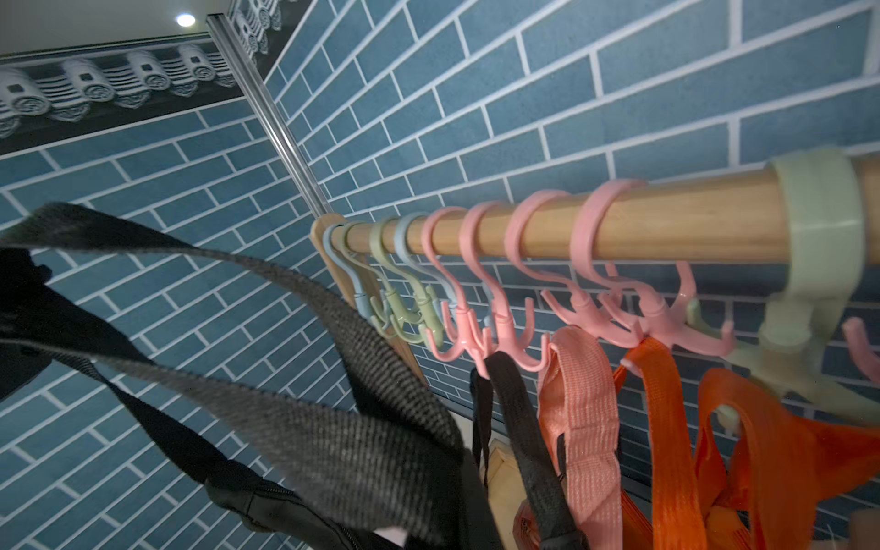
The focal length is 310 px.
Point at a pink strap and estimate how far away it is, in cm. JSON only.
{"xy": [575, 384], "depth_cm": 19.3}
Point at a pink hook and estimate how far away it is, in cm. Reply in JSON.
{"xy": [588, 317], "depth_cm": 20.4}
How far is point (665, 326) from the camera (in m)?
0.176
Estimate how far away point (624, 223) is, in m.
0.122
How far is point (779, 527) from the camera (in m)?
0.143
